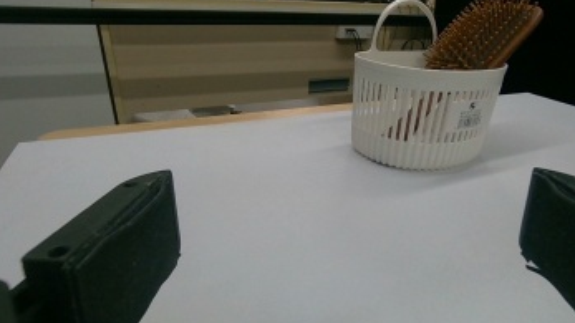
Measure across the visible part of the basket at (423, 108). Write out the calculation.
Physical size ≈ 14.0 cm
Opposite edges: (354, 67), (490, 111)
Size in the image = sqrt((490 - 354)^2 + (111 - 67)^2) = 143 px
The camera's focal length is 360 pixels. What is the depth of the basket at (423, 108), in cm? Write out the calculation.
Distance from the camera = focal length * physical size / size in the image = 360 * 14.0 / 143 = 35.2 cm
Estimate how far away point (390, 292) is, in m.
0.213
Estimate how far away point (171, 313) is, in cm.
19.2
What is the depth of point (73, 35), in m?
1.169
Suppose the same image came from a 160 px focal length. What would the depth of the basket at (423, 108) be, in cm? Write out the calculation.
Distance from the camera = focal length * physical size / size in the image = 160 * 14.0 / 143 = 15.7 cm
